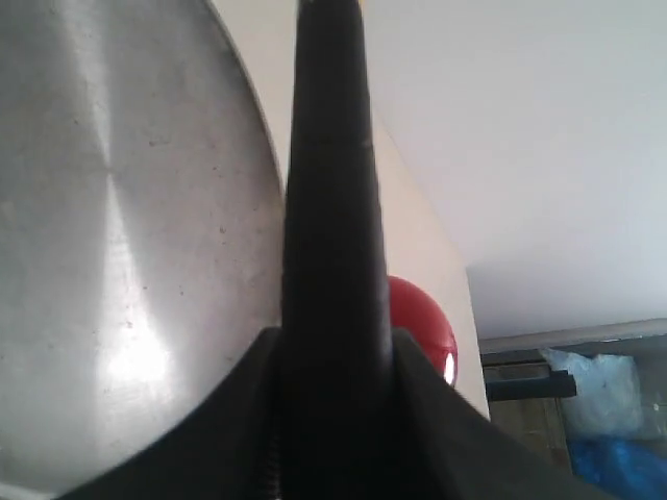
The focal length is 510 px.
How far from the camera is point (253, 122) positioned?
10.01 inches

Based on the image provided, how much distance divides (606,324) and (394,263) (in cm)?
101.8

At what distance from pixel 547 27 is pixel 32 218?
1.469 ft

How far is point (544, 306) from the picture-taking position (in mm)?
1160

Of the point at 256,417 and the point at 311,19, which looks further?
the point at 311,19

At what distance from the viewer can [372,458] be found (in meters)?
0.080

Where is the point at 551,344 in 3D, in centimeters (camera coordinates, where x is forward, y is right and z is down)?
(139.8, 59.6, 31.7)

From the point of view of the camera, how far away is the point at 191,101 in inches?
8.61

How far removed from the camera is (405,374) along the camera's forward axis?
93mm

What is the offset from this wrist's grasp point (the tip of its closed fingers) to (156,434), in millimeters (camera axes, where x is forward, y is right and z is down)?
(45, -57, 34)

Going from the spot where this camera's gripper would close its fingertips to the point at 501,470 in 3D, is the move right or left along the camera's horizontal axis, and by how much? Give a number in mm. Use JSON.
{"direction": "right", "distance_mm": 20}

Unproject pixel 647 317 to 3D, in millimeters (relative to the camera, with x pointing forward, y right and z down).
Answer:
(1221, 745, 213)

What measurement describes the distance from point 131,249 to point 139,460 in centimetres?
12.2

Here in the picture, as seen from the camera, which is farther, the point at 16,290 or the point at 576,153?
the point at 576,153

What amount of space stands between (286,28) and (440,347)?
23.7 centimetres

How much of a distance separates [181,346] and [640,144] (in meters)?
0.615

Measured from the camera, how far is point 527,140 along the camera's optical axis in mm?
607

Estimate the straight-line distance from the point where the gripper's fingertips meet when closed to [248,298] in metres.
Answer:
0.118

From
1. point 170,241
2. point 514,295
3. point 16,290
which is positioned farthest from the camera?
point 514,295

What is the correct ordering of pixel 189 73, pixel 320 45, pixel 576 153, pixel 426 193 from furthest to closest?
pixel 426 193, pixel 576 153, pixel 189 73, pixel 320 45

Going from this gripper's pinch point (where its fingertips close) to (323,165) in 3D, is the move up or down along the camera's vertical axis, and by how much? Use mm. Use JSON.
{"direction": "up", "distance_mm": 44}

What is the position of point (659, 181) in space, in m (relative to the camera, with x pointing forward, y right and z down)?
(0.690, 0.436, -0.060)

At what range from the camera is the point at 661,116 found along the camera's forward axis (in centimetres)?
56.8

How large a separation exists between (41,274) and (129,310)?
0.034 meters

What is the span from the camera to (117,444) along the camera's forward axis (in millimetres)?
150

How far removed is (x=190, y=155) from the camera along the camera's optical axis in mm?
215

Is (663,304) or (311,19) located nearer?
(311,19)
